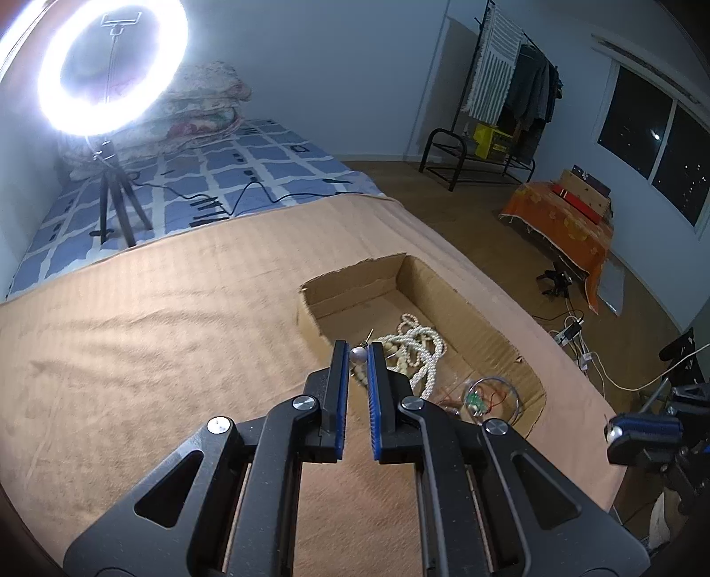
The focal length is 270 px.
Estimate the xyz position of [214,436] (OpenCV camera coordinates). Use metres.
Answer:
(-0.040, 0.044, 0.062)

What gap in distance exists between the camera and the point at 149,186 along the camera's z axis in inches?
21.19

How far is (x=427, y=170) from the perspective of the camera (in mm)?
1979

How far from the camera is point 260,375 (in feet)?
0.86

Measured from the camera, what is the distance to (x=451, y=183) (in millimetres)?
1714

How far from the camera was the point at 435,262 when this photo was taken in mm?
466

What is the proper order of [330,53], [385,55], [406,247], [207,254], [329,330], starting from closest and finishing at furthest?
[329,330], [207,254], [406,247], [330,53], [385,55]

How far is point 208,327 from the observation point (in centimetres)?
29.0

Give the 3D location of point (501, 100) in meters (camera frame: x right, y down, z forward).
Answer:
(1.116, -1.383, 1.545)

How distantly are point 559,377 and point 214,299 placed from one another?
1.708 ft

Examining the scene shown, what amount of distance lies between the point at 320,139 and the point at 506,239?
1.30 m

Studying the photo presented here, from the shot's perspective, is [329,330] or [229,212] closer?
[329,330]

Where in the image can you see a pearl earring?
[357, 353]

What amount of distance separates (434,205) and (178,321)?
1476 millimetres

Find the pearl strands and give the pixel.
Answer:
(421, 350)

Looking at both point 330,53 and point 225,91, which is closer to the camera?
point 225,91

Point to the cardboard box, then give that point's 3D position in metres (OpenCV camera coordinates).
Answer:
[483, 330], at (0.152, 0.059, 0.297)

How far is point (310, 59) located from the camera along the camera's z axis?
1157 mm

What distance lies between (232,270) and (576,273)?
68.09 inches

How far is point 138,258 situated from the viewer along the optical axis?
1.100ft
